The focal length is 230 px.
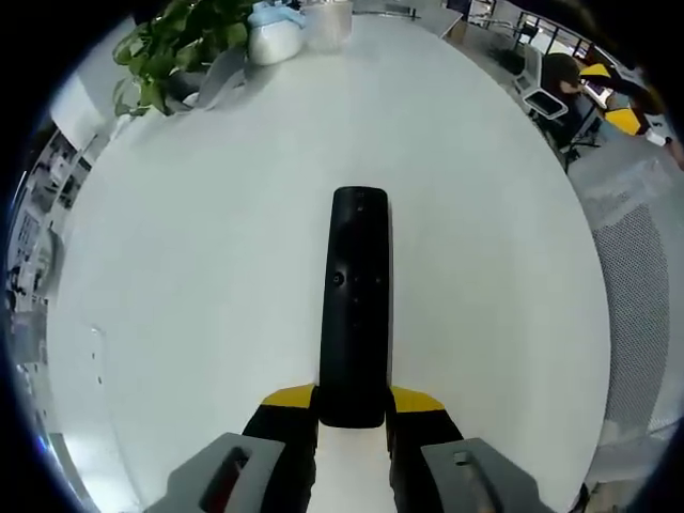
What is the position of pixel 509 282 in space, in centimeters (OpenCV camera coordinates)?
(11.9, 0.7, 14.2)

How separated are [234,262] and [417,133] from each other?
204 mm

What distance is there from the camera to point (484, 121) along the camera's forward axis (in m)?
0.201

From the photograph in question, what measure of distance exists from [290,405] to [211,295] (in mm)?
108

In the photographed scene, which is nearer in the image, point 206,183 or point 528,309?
point 528,309

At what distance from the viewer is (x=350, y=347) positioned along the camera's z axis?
0.377ft

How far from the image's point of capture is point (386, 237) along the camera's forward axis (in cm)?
13.6

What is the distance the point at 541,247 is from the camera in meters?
0.151

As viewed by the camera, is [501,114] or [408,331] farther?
[501,114]

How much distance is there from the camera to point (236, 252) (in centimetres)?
15.2

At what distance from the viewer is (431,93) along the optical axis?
0.707ft

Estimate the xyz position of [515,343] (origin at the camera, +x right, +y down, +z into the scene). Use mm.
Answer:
(120, 51, 129)

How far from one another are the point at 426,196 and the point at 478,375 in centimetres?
13.8

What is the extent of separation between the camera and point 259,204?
16.3 cm

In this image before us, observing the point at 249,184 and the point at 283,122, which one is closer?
the point at 249,184

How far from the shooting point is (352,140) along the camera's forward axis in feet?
0.598

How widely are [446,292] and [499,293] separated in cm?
4.5

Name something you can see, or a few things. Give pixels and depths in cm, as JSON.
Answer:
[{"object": "remote control", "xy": [356, 305], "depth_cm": 12.2}, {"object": "white counter", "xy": [215, 266], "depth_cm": 14.9}]
